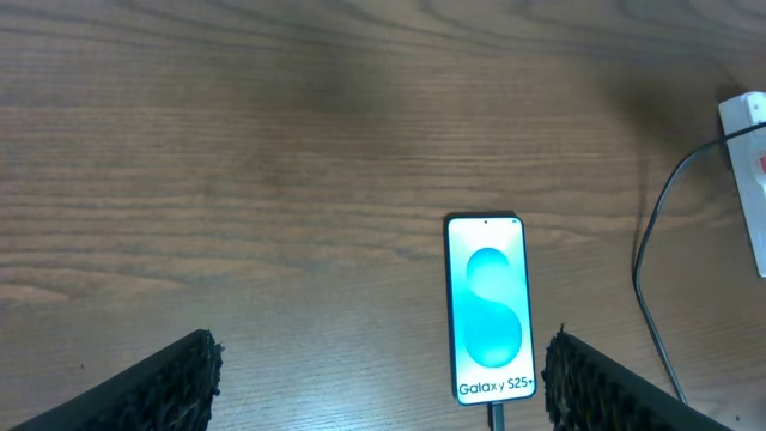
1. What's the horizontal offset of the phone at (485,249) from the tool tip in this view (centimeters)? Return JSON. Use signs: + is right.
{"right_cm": 8.7}
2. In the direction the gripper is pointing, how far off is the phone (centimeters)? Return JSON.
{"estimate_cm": 22.2}
